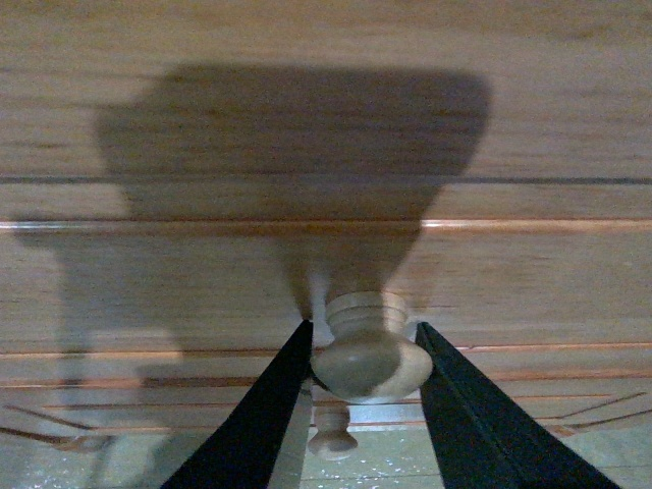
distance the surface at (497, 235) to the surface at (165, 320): 3 in
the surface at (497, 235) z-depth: 3 in
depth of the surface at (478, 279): 3 in
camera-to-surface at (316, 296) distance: 3 in
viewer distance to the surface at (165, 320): 4 in
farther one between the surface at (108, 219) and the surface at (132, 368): the surface at (132, 368)
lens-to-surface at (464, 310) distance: 4 in
